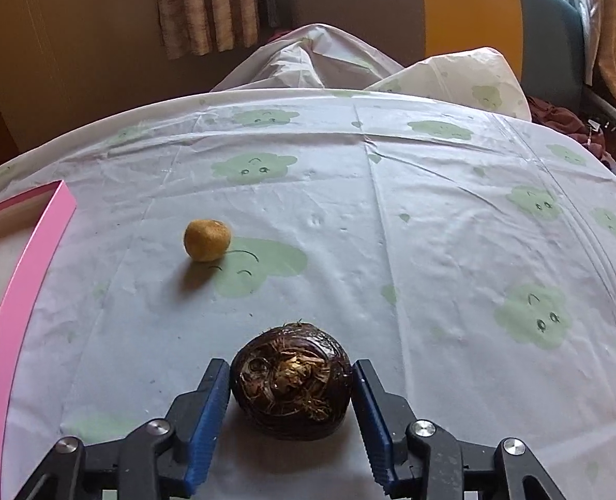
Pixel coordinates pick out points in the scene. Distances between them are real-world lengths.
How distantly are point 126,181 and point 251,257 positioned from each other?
159mm

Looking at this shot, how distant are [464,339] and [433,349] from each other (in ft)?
0.062

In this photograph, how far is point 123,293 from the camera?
165 mm

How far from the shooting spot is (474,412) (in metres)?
0.115

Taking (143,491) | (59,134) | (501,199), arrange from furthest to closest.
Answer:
(59,134) > (501,199) > (143,491)

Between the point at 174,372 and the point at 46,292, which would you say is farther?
the point at 46,292

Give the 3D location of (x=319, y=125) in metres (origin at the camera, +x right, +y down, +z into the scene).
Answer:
(0.012, -0.119, 0.288)

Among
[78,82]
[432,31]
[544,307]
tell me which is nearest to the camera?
[544,307]

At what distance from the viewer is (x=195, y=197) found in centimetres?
22.2

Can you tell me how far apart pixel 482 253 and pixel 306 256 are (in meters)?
0.111

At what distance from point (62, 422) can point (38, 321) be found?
0.080 m

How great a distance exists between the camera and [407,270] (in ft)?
0.564

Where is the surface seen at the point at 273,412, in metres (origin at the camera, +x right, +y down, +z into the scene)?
(-0.011, 0.054, 0.095)

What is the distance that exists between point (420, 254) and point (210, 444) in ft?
0.490

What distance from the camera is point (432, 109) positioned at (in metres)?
0.326

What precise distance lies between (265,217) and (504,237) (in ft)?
0.534

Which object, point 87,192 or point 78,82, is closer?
point 87,192

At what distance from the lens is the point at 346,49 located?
22.74 inches

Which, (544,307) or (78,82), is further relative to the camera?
(78,82)

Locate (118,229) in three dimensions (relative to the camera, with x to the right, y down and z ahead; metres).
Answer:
(-0.138, -0.018, 0.204)

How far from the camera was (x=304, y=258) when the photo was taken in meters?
0.179

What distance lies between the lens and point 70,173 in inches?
10.45

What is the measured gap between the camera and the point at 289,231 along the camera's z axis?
19.4cm
